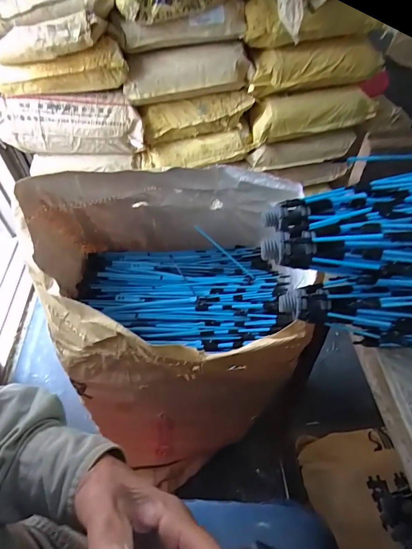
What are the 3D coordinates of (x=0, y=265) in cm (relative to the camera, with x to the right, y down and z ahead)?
(-114.3, -5.1, 191.1)

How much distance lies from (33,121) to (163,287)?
0.880 m

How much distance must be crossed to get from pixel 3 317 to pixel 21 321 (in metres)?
0.060

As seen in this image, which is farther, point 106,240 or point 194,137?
point 194,137

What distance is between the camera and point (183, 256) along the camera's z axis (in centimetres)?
65.9

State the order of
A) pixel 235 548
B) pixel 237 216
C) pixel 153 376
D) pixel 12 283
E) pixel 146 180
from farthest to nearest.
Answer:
pixel 12 283 → pixel 237 216 → pixel 146 180 → pixel 153 376 → pixel 235 548

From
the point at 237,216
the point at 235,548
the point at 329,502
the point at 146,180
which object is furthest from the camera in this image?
the point at 329,502

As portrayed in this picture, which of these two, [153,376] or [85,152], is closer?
[153,376]

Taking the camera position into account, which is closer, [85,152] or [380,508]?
[380,508]

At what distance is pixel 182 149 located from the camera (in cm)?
125.5

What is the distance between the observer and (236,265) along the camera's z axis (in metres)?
0.639

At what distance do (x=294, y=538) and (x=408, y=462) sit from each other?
178mm

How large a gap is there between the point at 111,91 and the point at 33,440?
44.10 inches

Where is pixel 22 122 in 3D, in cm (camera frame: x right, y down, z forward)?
(-58.0, -48.1, 108.2)

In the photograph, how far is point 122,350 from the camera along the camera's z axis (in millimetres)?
395

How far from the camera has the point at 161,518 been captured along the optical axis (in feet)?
0.674

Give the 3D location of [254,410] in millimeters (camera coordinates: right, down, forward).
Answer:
(88, 244, 617)

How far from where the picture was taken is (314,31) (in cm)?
106.4

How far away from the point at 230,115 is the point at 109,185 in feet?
2.625

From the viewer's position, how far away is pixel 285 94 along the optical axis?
1.162m

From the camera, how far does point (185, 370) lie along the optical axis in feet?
1.379

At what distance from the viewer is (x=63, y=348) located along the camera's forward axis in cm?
45.7

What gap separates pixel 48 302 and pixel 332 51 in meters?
1.182
